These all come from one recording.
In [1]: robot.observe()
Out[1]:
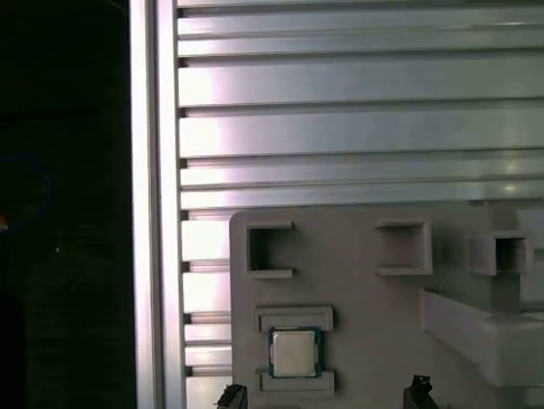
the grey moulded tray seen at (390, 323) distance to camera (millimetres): 323
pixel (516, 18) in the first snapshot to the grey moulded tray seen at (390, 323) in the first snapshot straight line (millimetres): 258
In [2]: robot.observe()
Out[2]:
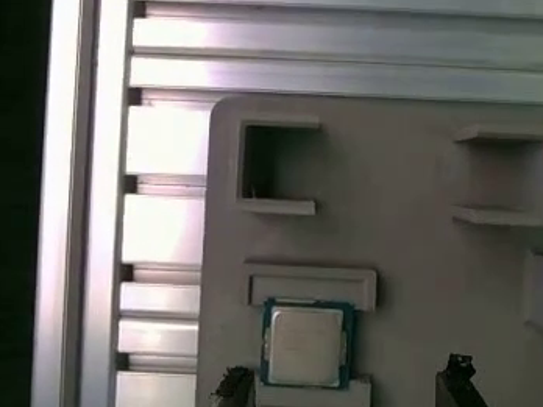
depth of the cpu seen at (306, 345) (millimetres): 264
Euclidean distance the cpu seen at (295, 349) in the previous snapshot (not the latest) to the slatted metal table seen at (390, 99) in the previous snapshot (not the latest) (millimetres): 202
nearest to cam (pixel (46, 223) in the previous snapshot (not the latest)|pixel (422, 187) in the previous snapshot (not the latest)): pixel (422, 187) in the previous snapshot (not the latest)
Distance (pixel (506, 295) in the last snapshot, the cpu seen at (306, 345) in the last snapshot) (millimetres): 91
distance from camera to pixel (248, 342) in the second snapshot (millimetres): 279
